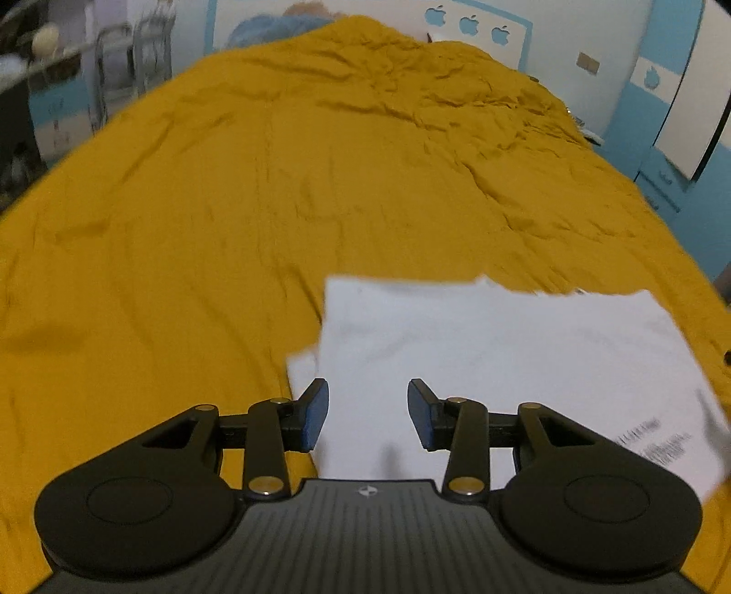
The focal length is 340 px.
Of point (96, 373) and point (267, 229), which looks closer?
point (96, 373)

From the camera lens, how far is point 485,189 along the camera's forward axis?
53.4cm

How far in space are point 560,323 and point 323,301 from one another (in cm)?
26.8

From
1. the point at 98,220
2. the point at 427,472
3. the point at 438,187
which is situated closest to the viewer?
the point at 427,472

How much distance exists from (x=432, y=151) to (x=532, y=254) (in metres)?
0.306

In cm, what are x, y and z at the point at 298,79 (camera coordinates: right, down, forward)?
(-19.1, -65.4, 80.9)

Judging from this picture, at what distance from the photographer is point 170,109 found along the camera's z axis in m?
0.549

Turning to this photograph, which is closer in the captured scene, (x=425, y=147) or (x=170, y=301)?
(x=170, y=301)

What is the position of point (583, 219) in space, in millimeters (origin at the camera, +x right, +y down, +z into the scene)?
(407, -160, 520)

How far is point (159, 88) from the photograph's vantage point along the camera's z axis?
58.6cm

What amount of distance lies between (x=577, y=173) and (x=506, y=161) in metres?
0.258

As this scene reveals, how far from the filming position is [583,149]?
935 millimetres

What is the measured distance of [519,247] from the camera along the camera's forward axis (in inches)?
16.97

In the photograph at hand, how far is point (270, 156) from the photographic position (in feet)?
1.622

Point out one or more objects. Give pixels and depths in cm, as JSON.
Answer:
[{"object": "mustard bedspread", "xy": [228, 205], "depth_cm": 39.0}]

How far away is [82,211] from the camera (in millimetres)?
339

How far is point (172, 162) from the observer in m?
0.452

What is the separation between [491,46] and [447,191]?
4.771 feet
